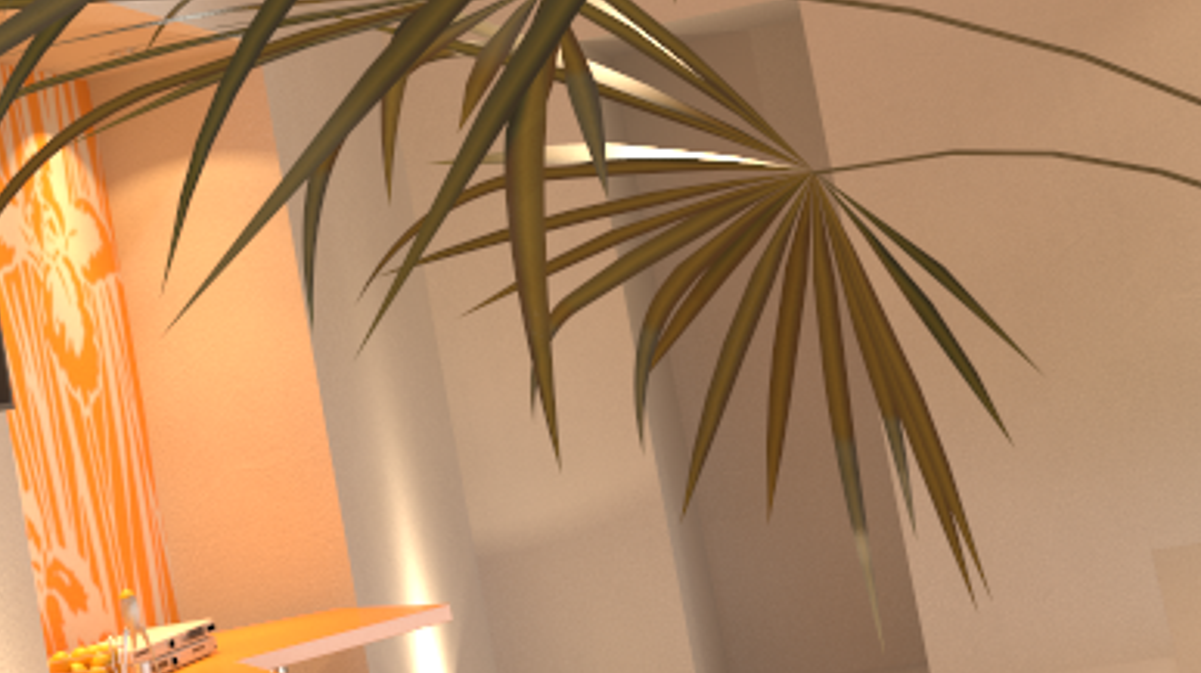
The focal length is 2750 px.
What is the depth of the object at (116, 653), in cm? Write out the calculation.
Edge pixels: (70, 651), (165, 648)
Physical size ~ 25.7 cm
Size in the image = sqrt((165 - 70)**2 + (651 - 648)**2) = 95 px
Distance from the camera = focal length * physical size / size in the image = 2750 * 25.7 / 95 = 743.9 cm
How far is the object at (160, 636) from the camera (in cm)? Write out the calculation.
Edge pixels: (103, 637), (215, 628)
Physical size ~ 31.9 cm
Size in the image = sqrt((215 - 103)**2 + (637 - 628)**2) = 112 px
Distance from the camera = focal length * physical size / size in the image = 2750 * 31.9 / 112 = 783.3 cm
